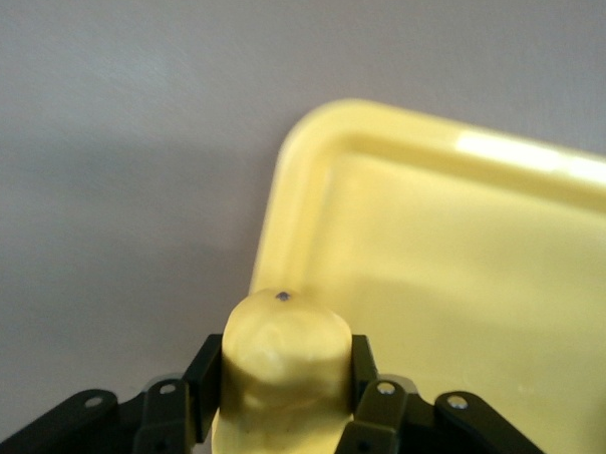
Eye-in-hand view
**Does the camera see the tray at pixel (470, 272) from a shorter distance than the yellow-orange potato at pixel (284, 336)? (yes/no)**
No

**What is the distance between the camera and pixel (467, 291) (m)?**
0.215 meters

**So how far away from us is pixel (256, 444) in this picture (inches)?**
5.0 inches

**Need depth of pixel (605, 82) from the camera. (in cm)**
18.9 centimeters

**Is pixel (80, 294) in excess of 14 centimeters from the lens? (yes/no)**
Yes

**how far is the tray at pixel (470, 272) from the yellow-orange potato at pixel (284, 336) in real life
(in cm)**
13.1 centimeters

